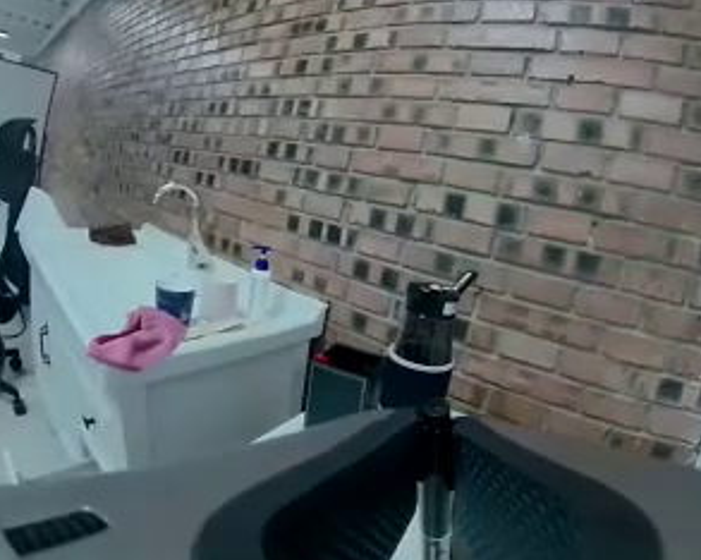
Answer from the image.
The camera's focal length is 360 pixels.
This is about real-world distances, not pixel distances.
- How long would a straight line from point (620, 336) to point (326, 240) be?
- 669 millimetres
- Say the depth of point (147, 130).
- 1519 millimetres
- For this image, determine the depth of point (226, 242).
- 1146 millimetres
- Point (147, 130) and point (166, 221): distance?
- 483 millimetres
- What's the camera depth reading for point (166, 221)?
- 1401 millimetres
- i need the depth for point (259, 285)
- 851 millimetres
